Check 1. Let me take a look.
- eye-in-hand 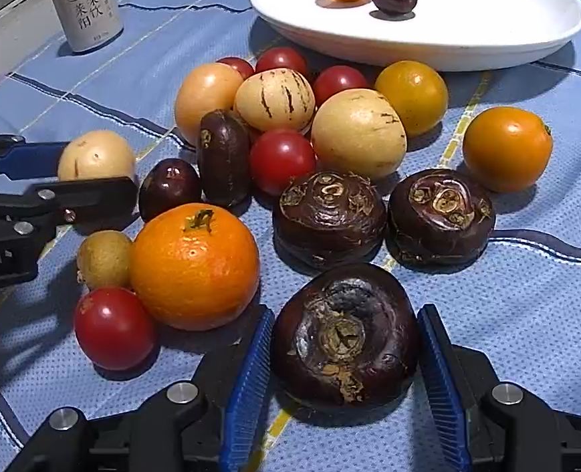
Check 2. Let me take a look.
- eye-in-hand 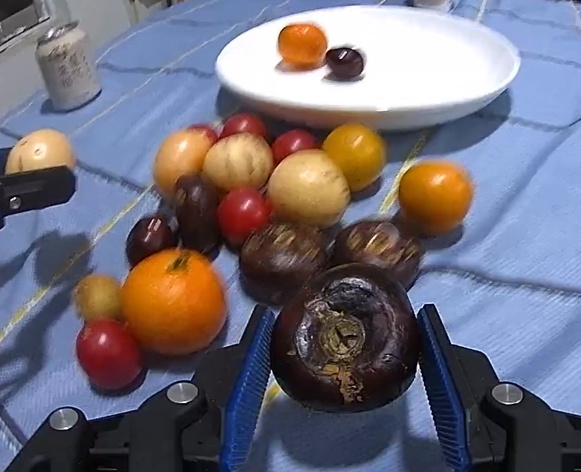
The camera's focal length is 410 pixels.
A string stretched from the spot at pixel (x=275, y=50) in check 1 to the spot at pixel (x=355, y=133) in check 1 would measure 9.9 centimetres.
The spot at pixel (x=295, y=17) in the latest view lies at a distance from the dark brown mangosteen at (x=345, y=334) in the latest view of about 39.0 centimetres.
